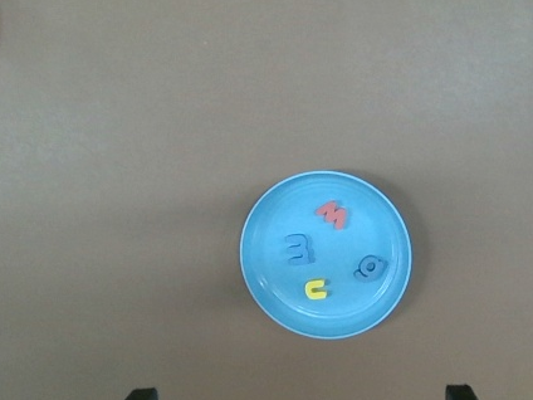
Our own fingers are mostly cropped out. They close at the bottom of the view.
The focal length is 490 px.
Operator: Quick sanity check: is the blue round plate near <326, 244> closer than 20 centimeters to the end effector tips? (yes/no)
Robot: No.
